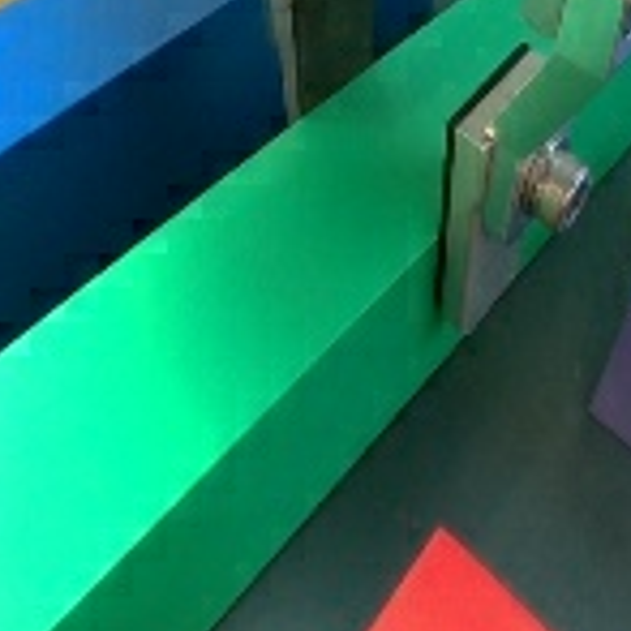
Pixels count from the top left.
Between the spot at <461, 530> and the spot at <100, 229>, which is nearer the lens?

spot at <461, 530>

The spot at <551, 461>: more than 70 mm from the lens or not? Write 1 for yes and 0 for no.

1

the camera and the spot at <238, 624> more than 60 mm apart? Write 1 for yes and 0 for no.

1

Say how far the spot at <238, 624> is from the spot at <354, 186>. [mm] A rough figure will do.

72

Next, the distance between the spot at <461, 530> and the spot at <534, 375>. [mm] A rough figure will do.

37

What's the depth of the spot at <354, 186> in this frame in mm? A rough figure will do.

147

